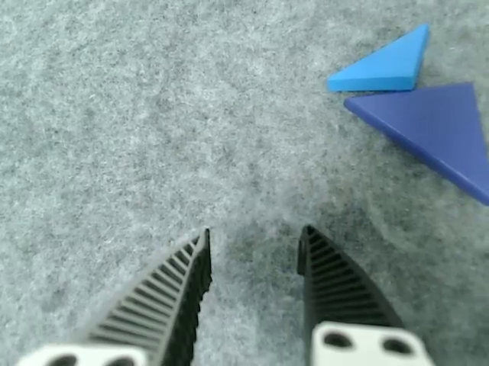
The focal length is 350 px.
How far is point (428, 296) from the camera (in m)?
0.140
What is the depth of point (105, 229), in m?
0.163
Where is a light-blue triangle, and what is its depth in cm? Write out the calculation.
Location: (391, 69)
Edge pixels: (375, 51), (397, 90)
Apparent size = √((397 − 375)² + (90 − 51)²) = 45 px
Physical size ≈ 1.8 cm
Depth = focal length × physical size ÷ apparent size = 350 × 1.8 ÷ 45 = 14.0 cm
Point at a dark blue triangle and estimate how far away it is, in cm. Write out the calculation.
Location: (433, 121)
Edge pixels: (415, 155), (465, 83)
Apparent size = √((465 − 415)² + (155 − 83)²) = 88 px
Physical size ≈ 3.4 cm
Depth = focal length × physical size ÷ apparent size = 350 × 3.4 ÷ 88 = 13.5 cm
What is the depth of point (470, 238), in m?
0.140
